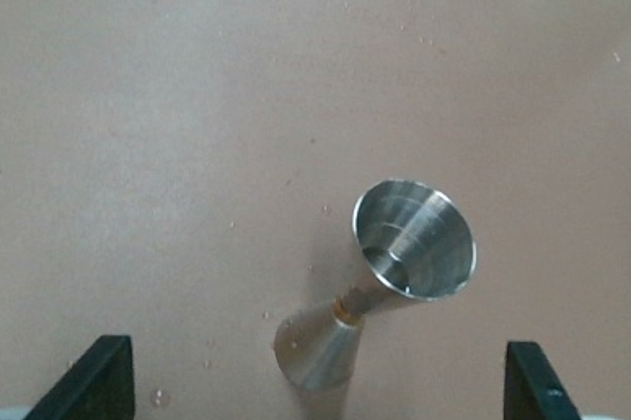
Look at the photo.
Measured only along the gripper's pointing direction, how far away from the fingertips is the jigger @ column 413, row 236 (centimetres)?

8

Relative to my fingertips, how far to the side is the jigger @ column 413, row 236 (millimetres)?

31 right

